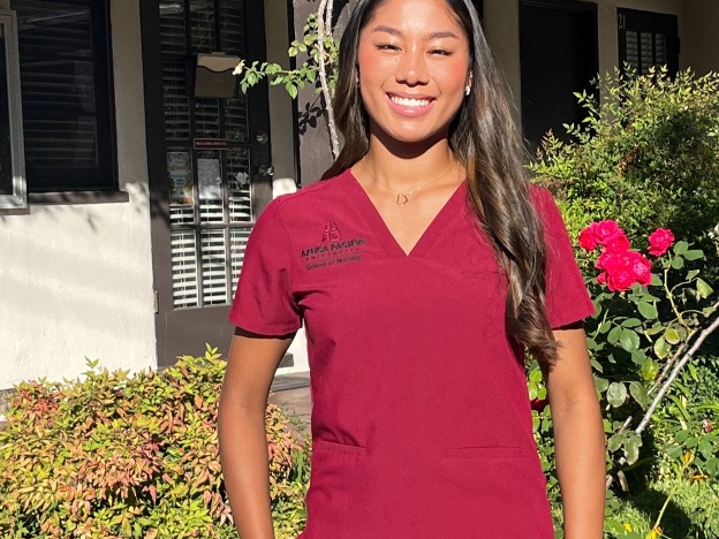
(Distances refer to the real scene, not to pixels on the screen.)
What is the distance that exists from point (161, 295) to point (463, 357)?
5691 millimetres

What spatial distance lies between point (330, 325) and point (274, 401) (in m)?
4.93

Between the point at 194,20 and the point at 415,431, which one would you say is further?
the point at 194,20

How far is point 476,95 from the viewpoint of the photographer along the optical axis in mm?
2058

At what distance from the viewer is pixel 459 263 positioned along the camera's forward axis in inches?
74.9

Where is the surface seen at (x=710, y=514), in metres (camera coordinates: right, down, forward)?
(1.36, 0.95, 4.83)

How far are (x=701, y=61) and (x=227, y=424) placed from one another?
1077 cm

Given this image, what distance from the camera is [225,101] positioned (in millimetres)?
7711

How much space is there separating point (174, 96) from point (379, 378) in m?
5.82

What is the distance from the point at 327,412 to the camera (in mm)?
1917

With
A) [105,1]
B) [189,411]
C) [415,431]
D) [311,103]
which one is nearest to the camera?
[415,431]

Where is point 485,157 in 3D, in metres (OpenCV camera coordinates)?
(0.21, -0.18, 2.03)

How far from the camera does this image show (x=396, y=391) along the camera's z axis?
1844 millimetres

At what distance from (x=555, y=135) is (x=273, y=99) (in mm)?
3502

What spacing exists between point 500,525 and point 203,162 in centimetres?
599

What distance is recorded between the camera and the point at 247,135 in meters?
7.85

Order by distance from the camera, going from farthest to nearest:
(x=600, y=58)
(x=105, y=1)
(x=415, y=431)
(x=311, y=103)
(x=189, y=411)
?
(x=600, y=58)
(x=105, y=1)
(x=311, y=103)
(x=189, y=411)
(x=415, y=431)

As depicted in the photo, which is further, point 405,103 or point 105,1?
point 105,1

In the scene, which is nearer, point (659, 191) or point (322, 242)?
point (322, 242)

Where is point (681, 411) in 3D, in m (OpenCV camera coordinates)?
(1.38, 0.61, 5.35)

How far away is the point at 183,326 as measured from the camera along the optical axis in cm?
751

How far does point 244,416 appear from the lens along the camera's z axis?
2.15m

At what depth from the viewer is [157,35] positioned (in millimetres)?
7249
